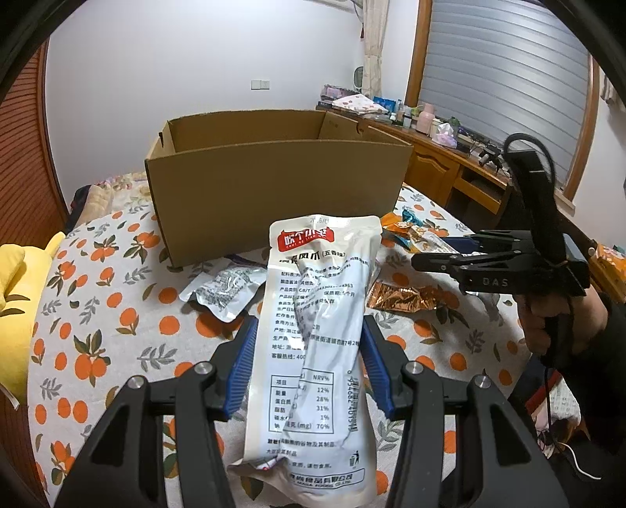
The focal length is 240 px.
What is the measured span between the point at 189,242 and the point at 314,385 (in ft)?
0.61

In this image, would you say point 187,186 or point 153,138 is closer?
point 187,186

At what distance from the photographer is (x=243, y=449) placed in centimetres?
11.5

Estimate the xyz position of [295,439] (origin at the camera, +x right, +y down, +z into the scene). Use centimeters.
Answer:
(-0.6, 7.3, 7.7)

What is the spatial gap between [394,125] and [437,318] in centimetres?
173.7

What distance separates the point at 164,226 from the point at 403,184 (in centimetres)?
45.0

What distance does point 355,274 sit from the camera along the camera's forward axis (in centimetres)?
12.5

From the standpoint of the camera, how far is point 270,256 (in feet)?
0.47

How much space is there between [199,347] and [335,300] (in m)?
0.12

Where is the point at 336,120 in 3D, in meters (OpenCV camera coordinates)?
(0.047, -0.253, 0.387)

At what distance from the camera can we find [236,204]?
21.3 centimetres

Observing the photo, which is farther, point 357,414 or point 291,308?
point 291,308

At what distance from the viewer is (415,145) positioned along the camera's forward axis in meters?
1.30

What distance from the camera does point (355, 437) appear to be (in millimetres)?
80

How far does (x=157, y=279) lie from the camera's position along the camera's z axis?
212 mm

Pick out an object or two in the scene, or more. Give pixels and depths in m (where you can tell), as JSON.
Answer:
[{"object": "yellow cushion", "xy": [19, 305]}, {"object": "copper foil wrapper", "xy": [402, 297], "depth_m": 0.217}, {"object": "cardboard box", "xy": [274, 184], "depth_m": 0.217}, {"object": "white snack pouch", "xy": [313, 340], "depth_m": 0.103}, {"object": "orange-print bedspread", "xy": [98, 313]}]

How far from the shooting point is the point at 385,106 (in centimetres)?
164.3

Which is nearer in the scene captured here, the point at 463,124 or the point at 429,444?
the point at 429,444
